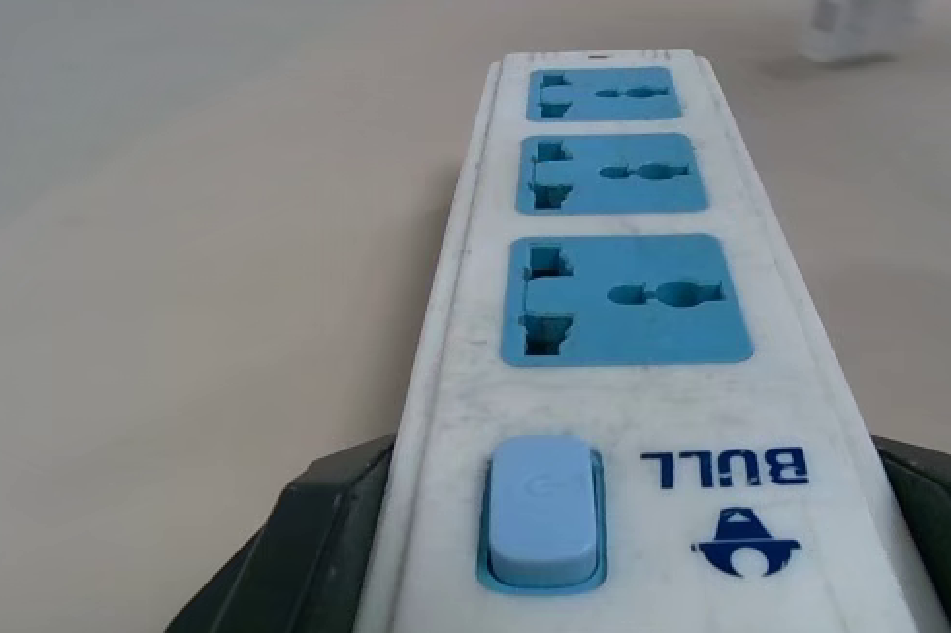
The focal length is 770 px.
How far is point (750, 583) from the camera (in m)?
0.07
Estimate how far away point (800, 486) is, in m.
0.08
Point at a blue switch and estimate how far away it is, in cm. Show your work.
Position in the image: (544, 509)
Opposite edges: (484, 513), (602, 513)
Span in the image = 602 - 484 = 118 px
Actual span ≈ 1.2 cm
Depth = focal length * actual span / span in the image = 770 * 1.2 / 118 = 7.8 cm
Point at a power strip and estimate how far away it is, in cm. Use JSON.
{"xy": [631, 406], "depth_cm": 9.2}
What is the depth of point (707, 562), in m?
0.07
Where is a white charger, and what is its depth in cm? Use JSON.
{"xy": [860, 12], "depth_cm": 29.7}
